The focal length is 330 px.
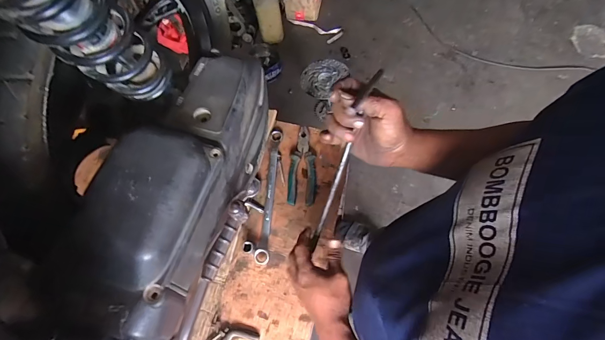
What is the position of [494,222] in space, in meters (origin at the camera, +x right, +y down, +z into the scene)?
(0.147, 0.040, 0.249)

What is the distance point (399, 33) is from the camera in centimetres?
176.9

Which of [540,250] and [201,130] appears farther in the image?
[201,130]

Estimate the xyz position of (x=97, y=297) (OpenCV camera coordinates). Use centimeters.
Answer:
(-16.1, 10.1, 25.6)

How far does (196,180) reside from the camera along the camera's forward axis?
28.6 cm

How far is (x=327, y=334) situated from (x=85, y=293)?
0.295m

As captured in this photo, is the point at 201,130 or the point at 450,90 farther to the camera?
the point at 450,90

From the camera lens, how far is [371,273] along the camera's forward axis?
0.401m

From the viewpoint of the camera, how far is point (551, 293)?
188 mm

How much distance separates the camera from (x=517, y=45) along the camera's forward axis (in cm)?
175.2

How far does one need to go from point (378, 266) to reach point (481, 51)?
1.743 meters

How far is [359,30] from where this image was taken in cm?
177.8

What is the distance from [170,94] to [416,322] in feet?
1.127

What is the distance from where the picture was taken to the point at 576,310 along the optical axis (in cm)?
17.6

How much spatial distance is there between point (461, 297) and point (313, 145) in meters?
0.517

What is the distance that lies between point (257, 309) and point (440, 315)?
0.427 m

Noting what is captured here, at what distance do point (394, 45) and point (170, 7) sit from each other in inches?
58.23

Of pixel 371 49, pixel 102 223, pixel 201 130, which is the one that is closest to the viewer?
pixel 102 223

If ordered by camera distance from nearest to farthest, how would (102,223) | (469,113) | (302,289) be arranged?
(102,223) < (302,289) < (469,113)

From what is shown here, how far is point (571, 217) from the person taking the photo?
202 mm

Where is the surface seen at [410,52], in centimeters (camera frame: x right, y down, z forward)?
(57.3, -62.4, 172.6)

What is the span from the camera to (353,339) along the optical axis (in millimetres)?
426

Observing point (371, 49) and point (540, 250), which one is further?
point (371, 49)
